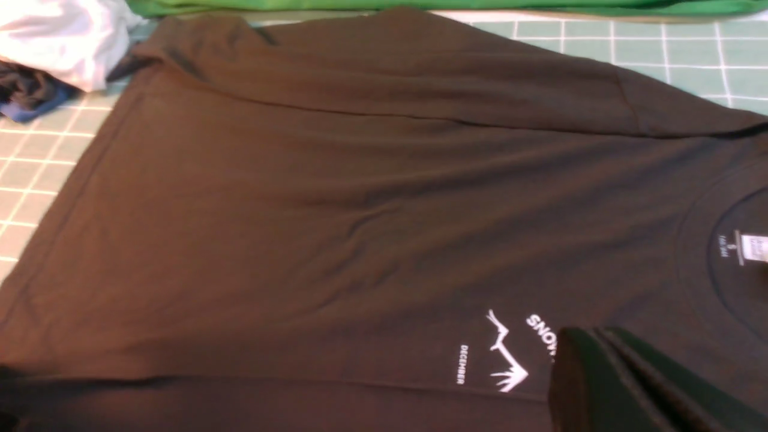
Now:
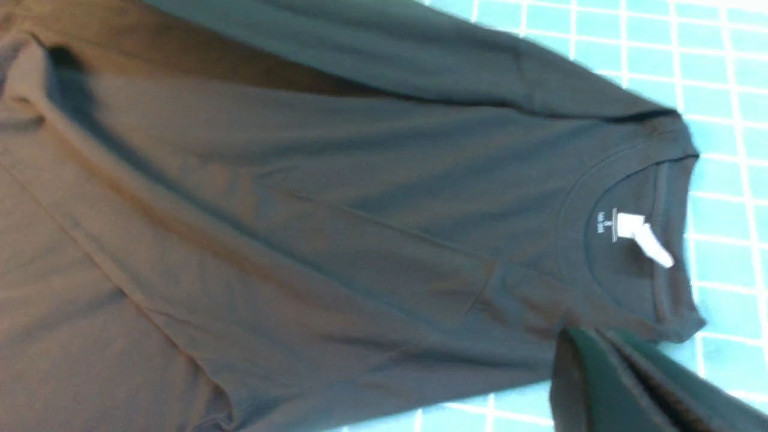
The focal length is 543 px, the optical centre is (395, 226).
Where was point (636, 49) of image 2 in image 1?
[738, 72]
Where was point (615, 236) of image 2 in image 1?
[742, 260]
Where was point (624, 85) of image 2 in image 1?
[730, 105]
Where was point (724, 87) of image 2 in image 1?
out of view
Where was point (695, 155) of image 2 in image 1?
out of view
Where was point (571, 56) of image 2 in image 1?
[668, 81]
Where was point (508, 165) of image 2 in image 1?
[614, 194]
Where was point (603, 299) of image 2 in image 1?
[738, 328]
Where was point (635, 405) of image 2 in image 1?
on the gripper
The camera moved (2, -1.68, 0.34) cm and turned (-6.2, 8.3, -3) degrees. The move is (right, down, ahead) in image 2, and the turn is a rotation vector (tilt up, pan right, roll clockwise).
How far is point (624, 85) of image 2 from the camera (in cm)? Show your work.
Match in image 1: (730, 105)
Lens distortion: small
Corrected for the turn = (730, 105) rotated by (6.2, -8.3, 3) degrees = (644, 68)
Disparity in x = 644 - 624 = 20 px
Pixels from centre = 644 - 395 = 249 px
Depth = (focal length * move right - pixels from centre * move ahead) / disparity = (543 * 2 - 249 * 0.34) / 20 = (1086 - 84.66) / 20 = 1001.34 / 20 = 50.1 cm
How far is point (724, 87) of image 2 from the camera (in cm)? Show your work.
Match in image 1: out of view, so can't triangulate
Depth: about 50.8 cm
